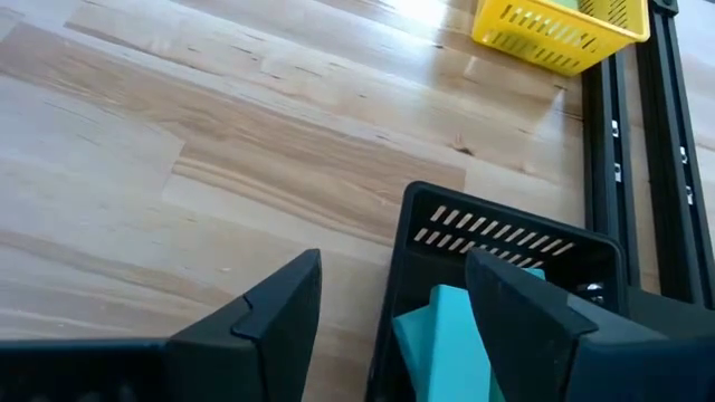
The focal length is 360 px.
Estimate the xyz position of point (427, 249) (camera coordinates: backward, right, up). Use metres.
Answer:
(-0.210, 0.036, -0.027)

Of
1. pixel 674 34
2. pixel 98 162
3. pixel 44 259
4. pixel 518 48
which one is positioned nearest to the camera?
pixel 44 259

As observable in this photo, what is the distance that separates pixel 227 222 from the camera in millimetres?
200

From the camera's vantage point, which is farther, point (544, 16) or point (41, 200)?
point (544, 16)

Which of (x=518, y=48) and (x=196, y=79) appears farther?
(x=518, y=48)

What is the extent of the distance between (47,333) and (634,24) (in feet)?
1.282

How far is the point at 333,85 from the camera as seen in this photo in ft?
0.810

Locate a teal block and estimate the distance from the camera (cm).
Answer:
[448, 334], 16.7 cm

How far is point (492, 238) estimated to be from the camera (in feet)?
0.628

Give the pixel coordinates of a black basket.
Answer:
(504,251)

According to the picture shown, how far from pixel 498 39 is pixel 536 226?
168mm

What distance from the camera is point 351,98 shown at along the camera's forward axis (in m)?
0.246

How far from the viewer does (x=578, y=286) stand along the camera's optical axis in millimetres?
191

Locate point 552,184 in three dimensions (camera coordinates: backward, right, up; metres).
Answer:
(-0.252, 0.132, 0.013)

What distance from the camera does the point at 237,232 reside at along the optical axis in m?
0.199

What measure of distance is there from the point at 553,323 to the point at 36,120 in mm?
262

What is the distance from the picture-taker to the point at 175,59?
0.229 meters

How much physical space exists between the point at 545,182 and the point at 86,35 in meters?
0.314

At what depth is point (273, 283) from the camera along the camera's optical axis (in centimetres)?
8.1
